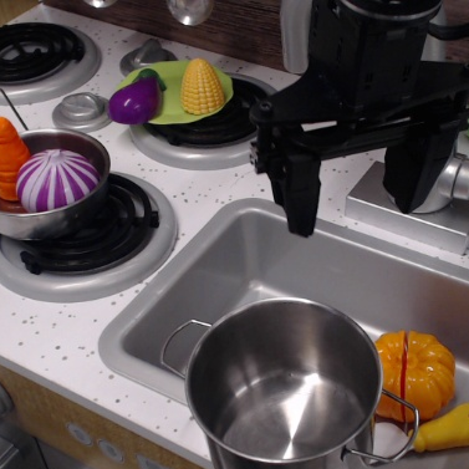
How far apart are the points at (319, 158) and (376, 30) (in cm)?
6.8
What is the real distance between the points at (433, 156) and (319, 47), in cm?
6.9
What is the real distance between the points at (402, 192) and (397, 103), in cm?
6.7
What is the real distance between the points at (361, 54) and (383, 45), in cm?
0.9
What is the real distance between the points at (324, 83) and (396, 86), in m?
0.032
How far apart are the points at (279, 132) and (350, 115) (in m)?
0.030
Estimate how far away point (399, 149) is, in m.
0.354
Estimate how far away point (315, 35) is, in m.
0.310
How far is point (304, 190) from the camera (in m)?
0.319
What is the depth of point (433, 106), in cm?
32.2
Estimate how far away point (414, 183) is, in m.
0.348
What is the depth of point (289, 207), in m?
0.327
